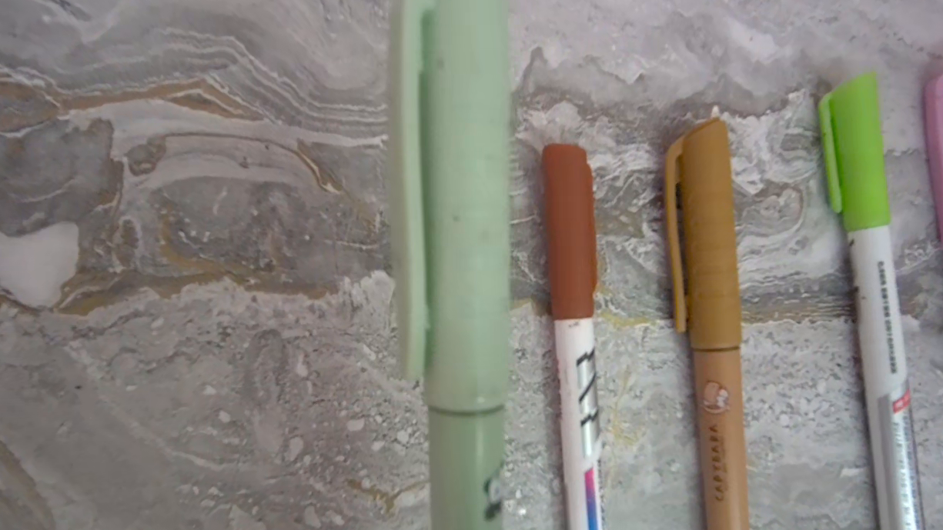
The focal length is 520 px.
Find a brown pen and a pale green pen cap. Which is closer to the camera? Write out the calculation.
Brown pen: at (700, 176), depth ≈ 13.9 cm
Pale green pen cap: at (449, 61), depth ≈ 6.6 cm
Compare the depths: 6.6 < 13.9
Closer: pale green pen cap
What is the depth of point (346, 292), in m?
0.132
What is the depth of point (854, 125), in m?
0.150
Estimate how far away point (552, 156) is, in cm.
13.3
